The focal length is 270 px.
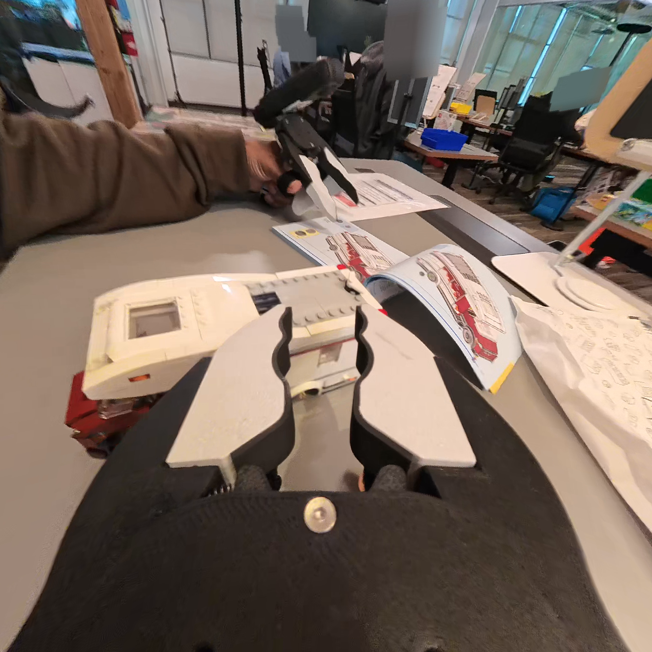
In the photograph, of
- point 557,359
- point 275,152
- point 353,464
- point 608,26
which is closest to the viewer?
point 353,464

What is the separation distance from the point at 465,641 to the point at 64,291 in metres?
0.351

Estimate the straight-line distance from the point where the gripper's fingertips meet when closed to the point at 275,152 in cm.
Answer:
34.3

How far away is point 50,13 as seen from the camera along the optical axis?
10.056ft

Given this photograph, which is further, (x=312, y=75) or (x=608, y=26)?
(x=608, y=26)

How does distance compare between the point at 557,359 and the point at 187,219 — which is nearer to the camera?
the point at 557,359

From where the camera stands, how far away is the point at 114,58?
1953 mm

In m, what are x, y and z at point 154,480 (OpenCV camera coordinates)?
(-0.037, 0.033, 0.059)

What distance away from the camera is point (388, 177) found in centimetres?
67.2

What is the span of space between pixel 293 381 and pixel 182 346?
74mm

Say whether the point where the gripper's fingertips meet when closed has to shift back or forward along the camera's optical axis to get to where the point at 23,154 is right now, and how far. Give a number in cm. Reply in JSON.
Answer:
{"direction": "forward", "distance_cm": 12.8}

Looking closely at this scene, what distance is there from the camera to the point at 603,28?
4.722 m

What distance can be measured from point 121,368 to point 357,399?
10.6cm

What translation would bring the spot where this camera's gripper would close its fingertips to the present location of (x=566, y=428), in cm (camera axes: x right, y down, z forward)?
(19.6, 9.1, 7.8)

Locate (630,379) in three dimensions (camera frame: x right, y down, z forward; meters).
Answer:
(0.285, 0.050, 0.256)

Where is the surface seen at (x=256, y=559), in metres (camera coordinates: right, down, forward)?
(-0.011, 0.038, 0.044)

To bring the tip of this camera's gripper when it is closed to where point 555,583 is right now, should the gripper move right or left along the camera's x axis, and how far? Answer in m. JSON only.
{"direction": "right", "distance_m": 0.039}

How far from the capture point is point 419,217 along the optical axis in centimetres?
51.2

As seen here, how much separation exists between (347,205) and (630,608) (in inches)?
20.99

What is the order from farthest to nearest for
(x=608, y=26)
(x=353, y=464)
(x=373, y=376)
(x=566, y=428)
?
(x=608, y=26)
(x=566, y=428)
(x=353, y=464)
(x=373, y=376)

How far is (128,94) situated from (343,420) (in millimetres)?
3052

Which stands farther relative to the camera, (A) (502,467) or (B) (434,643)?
(A) (502,467)

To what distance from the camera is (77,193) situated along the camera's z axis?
303mm

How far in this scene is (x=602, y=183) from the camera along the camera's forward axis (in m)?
3.000

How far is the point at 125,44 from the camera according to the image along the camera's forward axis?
1.974 m

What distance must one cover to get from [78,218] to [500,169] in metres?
6.184

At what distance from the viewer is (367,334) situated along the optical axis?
10.5cm
